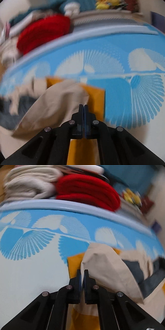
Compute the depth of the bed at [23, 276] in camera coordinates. 0.164 m
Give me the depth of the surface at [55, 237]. 0.287 m
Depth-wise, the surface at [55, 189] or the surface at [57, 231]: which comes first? the surface at [57, 231]
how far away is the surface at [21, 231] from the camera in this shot 0.257 m
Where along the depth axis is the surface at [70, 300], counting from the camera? 0.064 m
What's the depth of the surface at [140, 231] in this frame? 0.640 m
